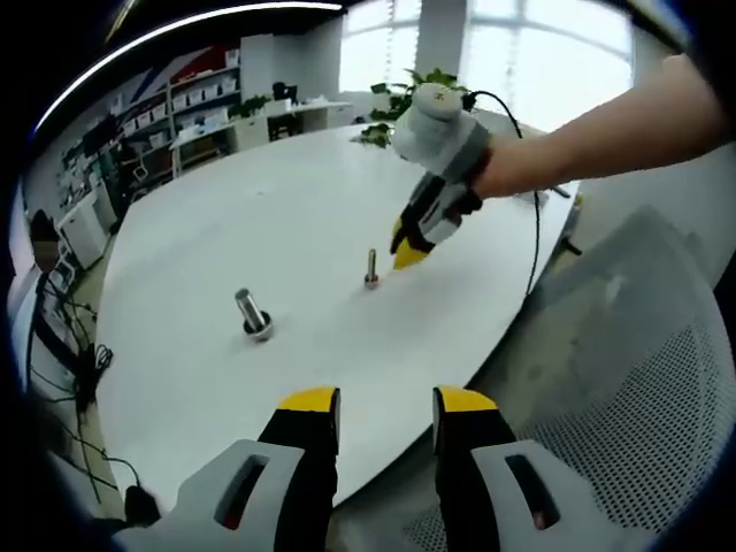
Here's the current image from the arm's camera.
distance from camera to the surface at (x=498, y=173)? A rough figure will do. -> 0.19 metres.
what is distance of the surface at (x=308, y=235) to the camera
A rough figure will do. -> 0.41 metres.
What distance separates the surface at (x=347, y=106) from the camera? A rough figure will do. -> 2.56 metres.
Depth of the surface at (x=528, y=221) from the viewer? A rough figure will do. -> 0.52 metres.
